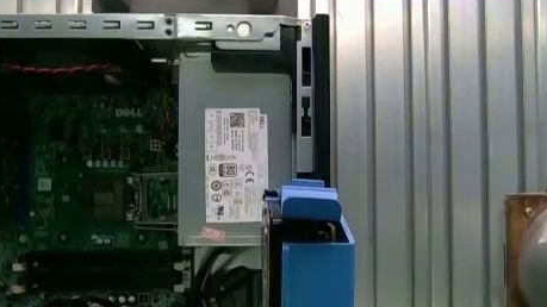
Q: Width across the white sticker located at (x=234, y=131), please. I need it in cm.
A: 4.2 centimetres
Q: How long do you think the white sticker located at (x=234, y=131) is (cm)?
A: 7.7 centimetres
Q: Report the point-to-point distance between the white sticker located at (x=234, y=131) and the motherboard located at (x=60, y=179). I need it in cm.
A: 22.6 centimetres
